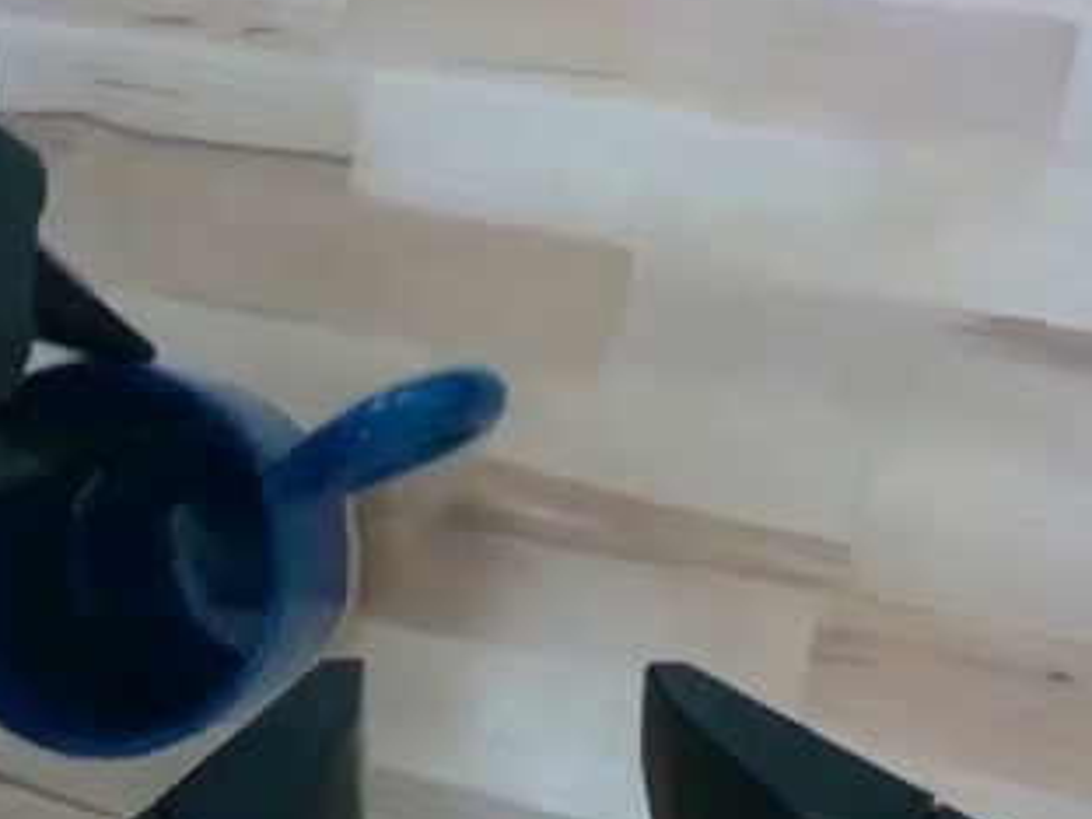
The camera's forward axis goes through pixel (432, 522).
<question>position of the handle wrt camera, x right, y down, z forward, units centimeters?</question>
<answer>0.0, -2.5, 29.0</answer>
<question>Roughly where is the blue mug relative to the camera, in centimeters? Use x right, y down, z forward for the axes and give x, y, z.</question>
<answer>-8.9, 2.1, 35.6</answer>
